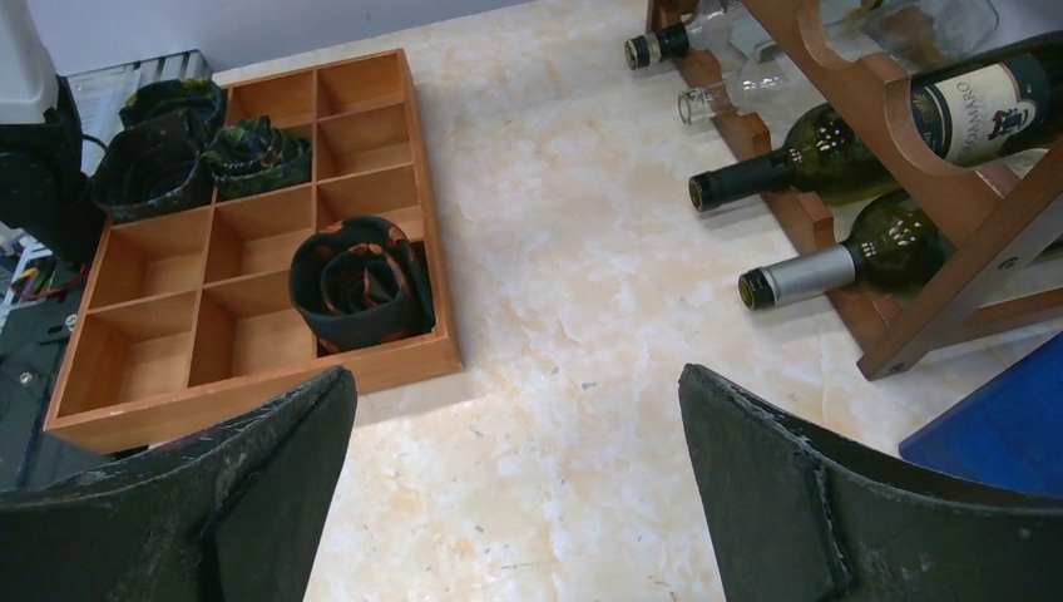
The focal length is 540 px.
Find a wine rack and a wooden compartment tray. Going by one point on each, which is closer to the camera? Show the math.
Wine rack: pixel (990, 207), depth ≈ 24.6 cm
Wooden compartment tray: pixel (193, 344), depth ≈ 36.3 cm
Comparison: 24.6 < 36.3
Answer: wine rack
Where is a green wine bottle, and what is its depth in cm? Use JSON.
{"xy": [987, 100], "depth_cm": 37.3}
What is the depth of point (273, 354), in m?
0.405
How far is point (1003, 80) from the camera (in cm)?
37.5
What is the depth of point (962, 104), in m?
0.373
